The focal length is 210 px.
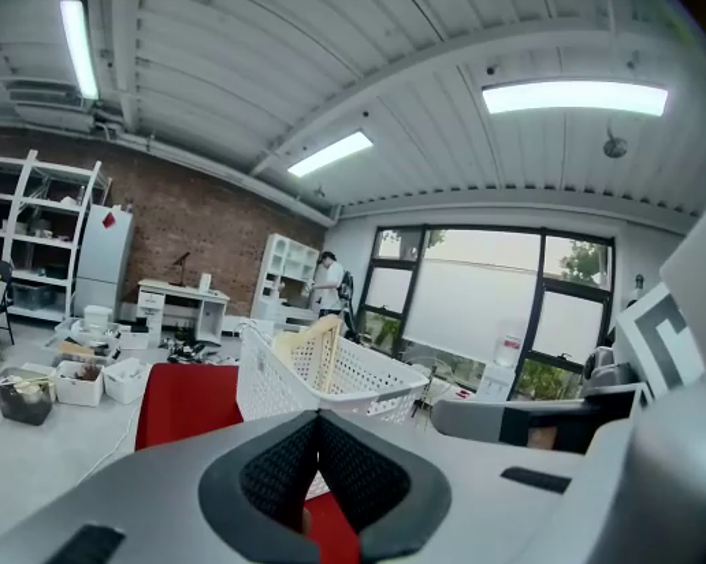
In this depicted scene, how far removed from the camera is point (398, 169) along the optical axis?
271.1 cm

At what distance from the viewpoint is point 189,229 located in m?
2.624

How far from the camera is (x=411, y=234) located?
3.601 m

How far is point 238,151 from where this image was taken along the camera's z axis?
2.698m

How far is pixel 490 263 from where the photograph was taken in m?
2.709

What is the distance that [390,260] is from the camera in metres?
3.758

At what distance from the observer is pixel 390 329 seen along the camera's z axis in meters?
3.472

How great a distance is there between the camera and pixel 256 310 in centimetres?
331.2

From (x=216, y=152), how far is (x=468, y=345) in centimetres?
483.6

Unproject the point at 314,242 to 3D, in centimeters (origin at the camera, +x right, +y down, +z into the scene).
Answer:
(-82.6, -85.6, 438.7)

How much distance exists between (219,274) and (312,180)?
89.69 inches

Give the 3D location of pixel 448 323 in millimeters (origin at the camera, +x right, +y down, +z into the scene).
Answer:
(1402, 578, 2906)

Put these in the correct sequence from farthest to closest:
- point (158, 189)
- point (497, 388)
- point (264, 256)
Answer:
point (264, 256) → point (158, 189) → point (497, 388)

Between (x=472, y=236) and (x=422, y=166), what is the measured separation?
1241 millimetres

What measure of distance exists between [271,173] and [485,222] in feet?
11.406

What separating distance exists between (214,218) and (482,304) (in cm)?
425.4

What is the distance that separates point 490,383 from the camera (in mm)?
1809

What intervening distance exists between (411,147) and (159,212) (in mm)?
3575

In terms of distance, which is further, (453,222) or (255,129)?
(453,222)

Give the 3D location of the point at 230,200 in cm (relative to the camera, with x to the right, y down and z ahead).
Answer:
(-202.3, -146.1, 305.8)

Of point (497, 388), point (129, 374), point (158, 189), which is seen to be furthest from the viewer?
point (158, 189)

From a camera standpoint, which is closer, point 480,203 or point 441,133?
point 441,133
